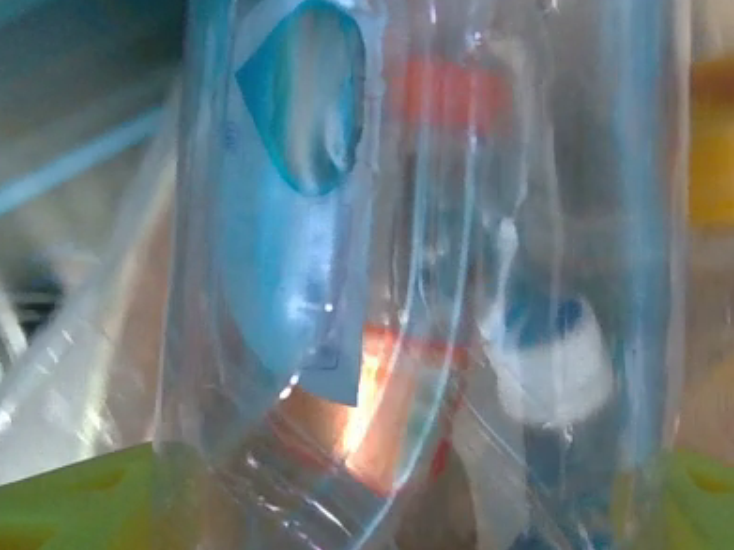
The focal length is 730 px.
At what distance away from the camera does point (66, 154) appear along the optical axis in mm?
203

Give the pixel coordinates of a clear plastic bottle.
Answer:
(412,137)

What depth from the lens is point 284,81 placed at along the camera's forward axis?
0.104 metres

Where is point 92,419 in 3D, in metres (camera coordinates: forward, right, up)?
(0.114, -0.041, -0.022)

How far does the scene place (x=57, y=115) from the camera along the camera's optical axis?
175mm

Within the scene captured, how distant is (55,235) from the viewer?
10.79 inches

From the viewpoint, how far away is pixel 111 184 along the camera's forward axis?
0.824ft

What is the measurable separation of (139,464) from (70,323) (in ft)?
0.125

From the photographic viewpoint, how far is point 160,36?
0.164 metres

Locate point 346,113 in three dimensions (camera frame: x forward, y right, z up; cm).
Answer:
(10.4, -0.3, 2.3)

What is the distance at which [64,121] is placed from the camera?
18.1cm

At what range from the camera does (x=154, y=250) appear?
112 millimetres

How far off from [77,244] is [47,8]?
189 millimetres
